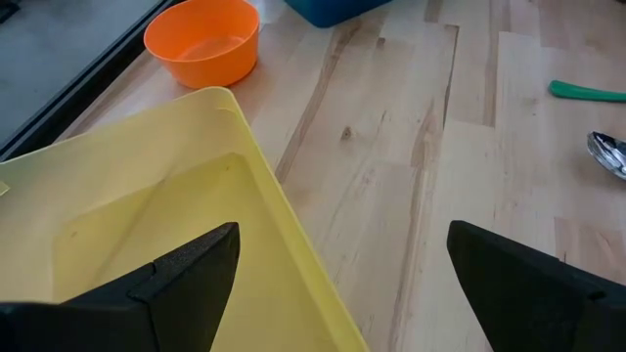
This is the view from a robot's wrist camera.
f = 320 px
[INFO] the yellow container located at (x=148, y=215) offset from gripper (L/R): 14.8 cm to the left
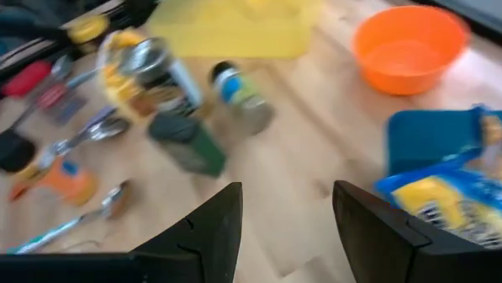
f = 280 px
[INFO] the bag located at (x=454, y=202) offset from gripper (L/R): 11.6 cm to the right
